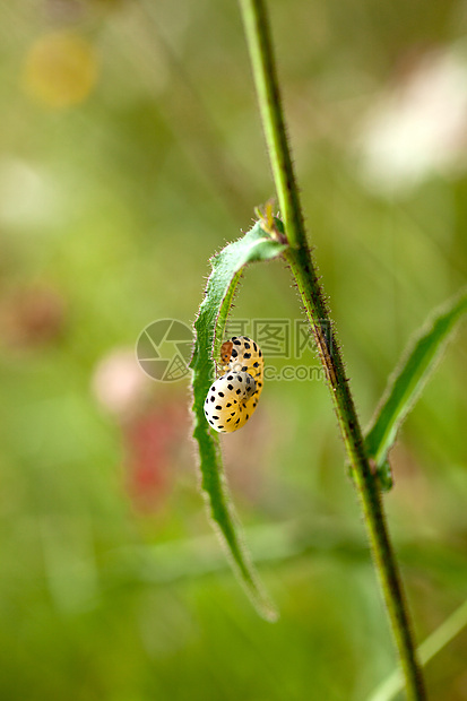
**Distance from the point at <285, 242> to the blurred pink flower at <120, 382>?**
In the real scene, the blurred pink flower at <120, 382> and the point at <285, 242> are separated by 4.0 inches, point to point.

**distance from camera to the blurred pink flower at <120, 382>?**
The photo places the blurred pink flower at <120, 382> at a depth of 9.0 inches.

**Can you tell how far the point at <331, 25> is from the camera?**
The point at <331, 25> appears at a camera distance of 13.5 inches.

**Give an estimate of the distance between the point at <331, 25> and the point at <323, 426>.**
A string stretched from the point at <331, 25> to the point at <323, 426> would measure 5.8 inches.

